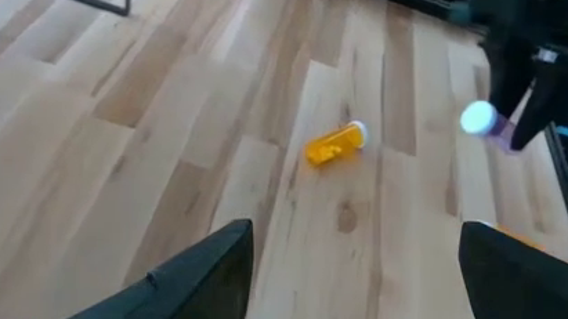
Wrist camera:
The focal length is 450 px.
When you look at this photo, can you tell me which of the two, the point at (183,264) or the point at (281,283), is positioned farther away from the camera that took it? The point at (281,283).
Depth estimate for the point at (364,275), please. 358 mm.
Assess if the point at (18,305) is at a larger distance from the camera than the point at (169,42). No.
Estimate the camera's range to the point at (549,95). 324 mm.
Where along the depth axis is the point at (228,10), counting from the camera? 540 mm.
